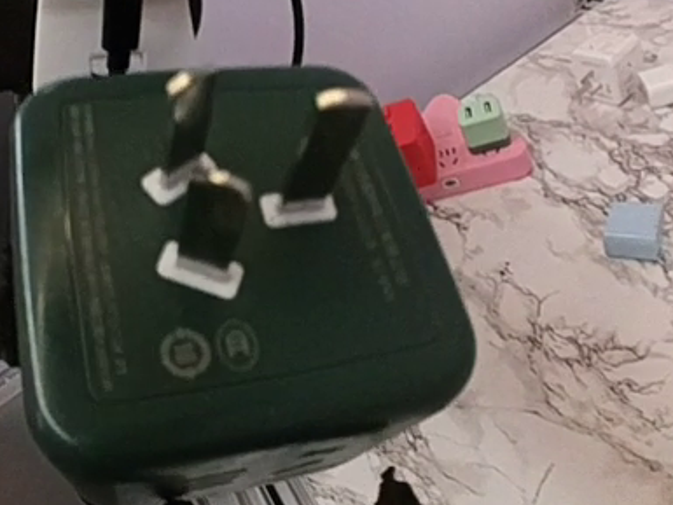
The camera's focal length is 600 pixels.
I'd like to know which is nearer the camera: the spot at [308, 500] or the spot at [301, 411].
The spot at [301, 411]
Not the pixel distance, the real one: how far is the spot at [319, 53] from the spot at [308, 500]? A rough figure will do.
~50 cm
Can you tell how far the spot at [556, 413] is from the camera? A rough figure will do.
~37 cm
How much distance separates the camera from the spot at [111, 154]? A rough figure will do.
~8 cm
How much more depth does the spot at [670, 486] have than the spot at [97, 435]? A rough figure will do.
~24 cm
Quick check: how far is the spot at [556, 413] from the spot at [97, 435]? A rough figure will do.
~36 cm
